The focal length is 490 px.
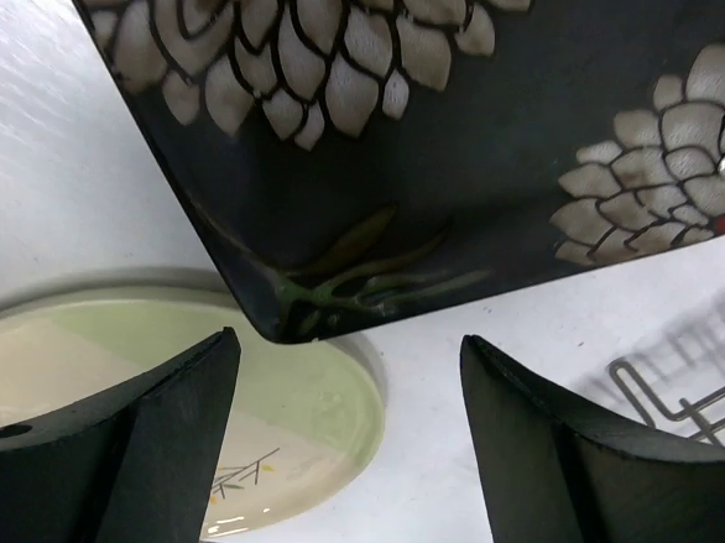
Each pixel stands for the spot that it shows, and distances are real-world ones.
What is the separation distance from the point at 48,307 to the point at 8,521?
127 mm

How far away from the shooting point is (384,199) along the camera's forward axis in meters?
0.158

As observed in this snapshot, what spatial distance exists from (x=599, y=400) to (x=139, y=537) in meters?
0.288

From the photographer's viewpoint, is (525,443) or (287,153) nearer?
(525,443)

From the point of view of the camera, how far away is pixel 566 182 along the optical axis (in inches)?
6.58

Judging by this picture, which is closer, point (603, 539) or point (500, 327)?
point (603, 539)

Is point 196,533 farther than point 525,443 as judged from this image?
Yes

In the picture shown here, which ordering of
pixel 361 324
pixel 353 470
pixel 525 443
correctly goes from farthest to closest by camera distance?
pixel 353 470 > pixel 361 324 > pixel 525 443

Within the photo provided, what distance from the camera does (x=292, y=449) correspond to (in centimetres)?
25.7

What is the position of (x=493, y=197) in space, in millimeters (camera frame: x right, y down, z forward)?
(44, -25, 165)

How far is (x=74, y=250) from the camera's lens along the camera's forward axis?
0.530ft

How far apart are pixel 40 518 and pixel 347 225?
115mm

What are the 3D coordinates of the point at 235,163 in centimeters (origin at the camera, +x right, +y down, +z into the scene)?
(-3.5, -3.0, 13.6)

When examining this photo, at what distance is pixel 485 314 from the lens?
0.734ft

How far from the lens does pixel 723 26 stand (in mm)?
140

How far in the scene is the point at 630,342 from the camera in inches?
10.30

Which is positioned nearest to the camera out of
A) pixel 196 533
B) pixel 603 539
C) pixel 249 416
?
pixel 603 539

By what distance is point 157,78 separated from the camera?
115mm

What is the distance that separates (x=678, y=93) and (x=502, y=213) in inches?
2.55

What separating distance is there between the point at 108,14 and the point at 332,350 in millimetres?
144

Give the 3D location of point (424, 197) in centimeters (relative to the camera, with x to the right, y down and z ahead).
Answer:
(2.1, -2.4, 16.1)

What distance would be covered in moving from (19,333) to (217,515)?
178 mm

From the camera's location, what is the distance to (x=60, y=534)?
6.5 cm
